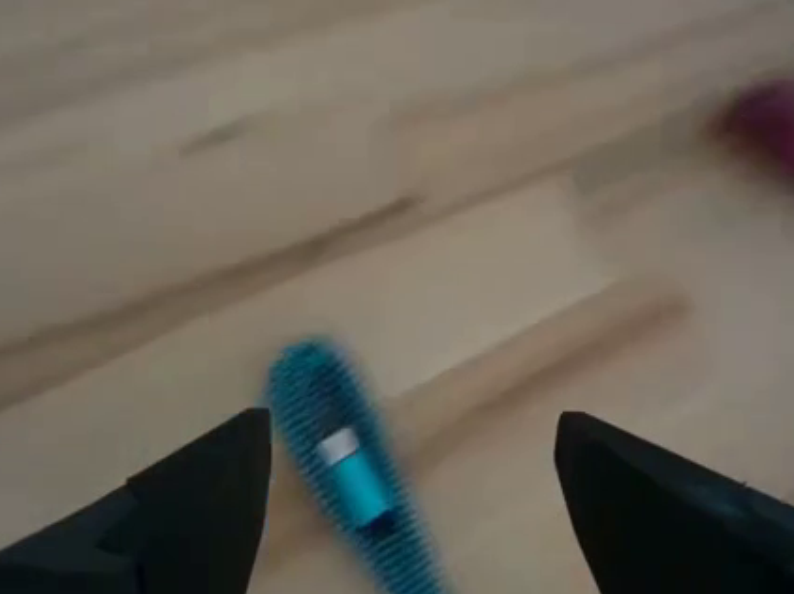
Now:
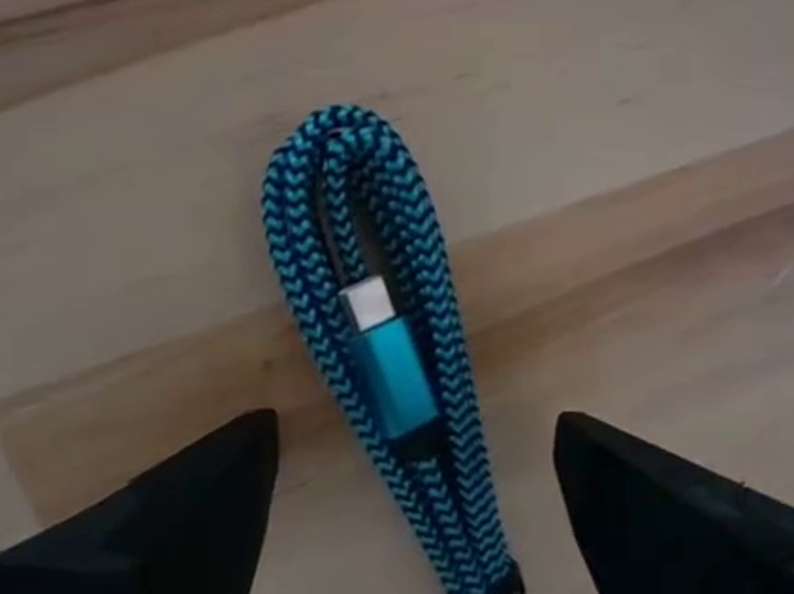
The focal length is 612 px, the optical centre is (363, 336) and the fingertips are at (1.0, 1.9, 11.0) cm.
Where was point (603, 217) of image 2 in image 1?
[464, 376]
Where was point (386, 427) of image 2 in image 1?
[358, 520]
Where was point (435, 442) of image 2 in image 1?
[390, 527]
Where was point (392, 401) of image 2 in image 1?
[356, 503]
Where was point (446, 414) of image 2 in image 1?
[395, 506]
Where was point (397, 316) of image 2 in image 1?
[359, 448]
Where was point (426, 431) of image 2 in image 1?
[383, 519]
